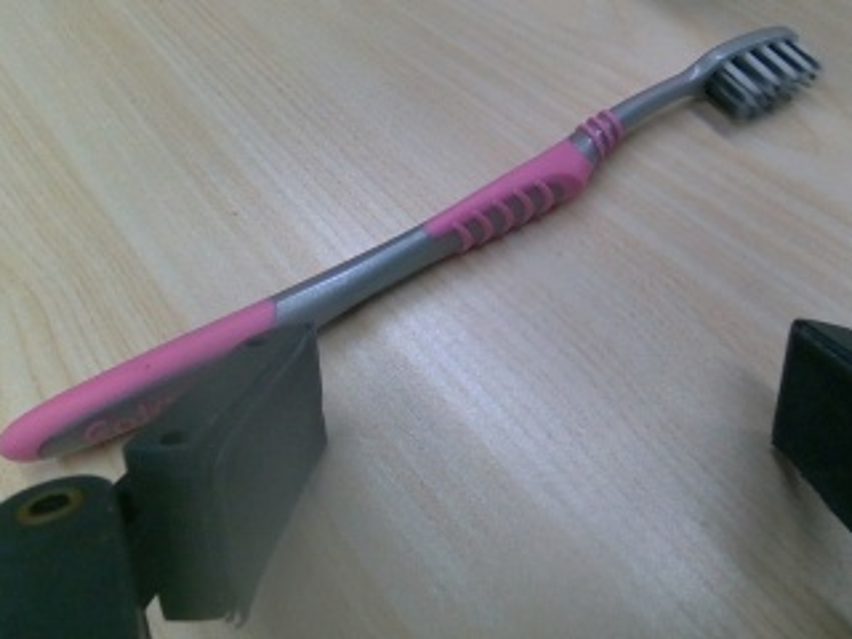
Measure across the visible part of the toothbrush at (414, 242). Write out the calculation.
Physical size ≈ 18.5 cm
Edge pixels: (2, 449), (802, 49)
Apparent size = √((802 - 2)² + (449 - 49)²) = 894 px
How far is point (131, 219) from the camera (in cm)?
12.7
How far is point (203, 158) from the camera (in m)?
0.14
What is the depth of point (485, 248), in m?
0.12
